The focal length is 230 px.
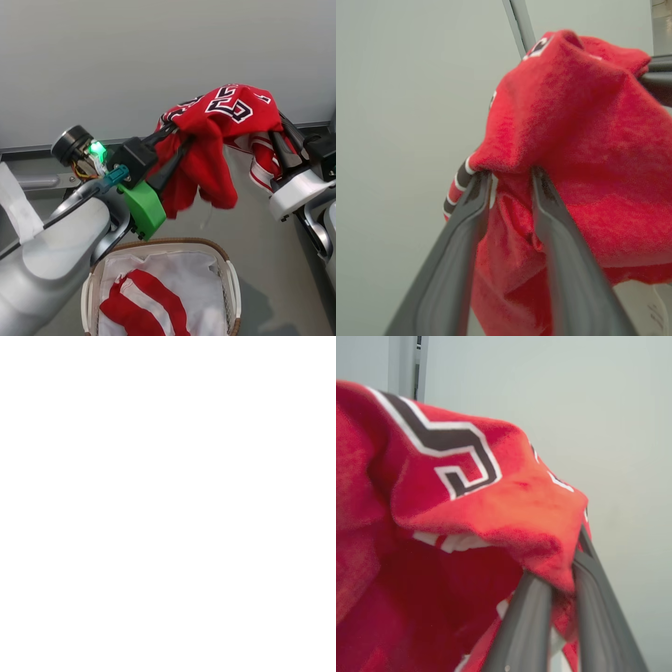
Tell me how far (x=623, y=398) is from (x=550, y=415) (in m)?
0.17

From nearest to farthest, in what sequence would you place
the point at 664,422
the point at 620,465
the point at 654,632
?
the point at 664,422
the point at 620,465
the point at 654,632

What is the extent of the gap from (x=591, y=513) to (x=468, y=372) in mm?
466

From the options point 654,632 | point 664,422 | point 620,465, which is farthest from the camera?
point 654,632

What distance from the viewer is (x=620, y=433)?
452 mm

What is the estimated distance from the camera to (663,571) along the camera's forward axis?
0.48 metres

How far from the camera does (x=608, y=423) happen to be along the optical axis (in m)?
0.46

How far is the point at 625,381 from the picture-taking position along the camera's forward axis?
418 mm

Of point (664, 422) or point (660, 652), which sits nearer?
point (664, 422)

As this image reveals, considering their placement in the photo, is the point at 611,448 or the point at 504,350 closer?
the point at 611,448

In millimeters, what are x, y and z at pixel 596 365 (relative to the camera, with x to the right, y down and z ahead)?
(188, -289, 437)

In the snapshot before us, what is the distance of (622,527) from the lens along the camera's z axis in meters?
0.51

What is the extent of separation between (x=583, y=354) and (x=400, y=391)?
0.45m

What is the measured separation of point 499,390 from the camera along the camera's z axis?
564 mm

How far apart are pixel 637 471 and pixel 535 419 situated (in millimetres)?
266

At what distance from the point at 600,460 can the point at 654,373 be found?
20.1 centimetres

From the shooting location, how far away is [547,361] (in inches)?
19.12

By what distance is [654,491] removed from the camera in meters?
0.45

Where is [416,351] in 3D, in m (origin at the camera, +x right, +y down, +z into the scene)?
(-0.214, -0.379, 0.611)

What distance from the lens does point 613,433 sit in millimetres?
461

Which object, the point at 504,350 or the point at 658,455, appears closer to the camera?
the point at 658,455

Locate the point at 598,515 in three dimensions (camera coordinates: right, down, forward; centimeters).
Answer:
(23.3, 3.0, 52.9)

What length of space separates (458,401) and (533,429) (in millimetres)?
223
